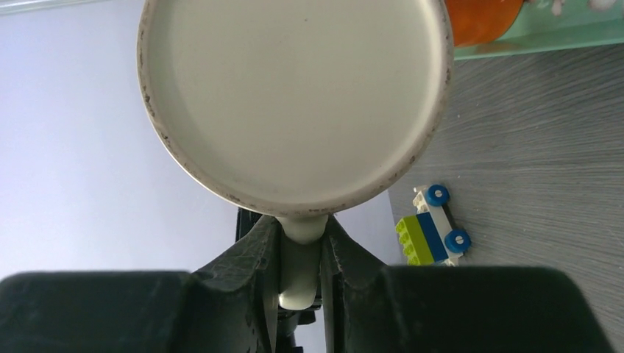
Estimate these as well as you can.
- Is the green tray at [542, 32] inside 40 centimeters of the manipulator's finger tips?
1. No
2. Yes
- 2
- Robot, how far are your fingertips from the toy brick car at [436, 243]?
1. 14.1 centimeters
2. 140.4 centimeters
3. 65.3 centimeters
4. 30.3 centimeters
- 4
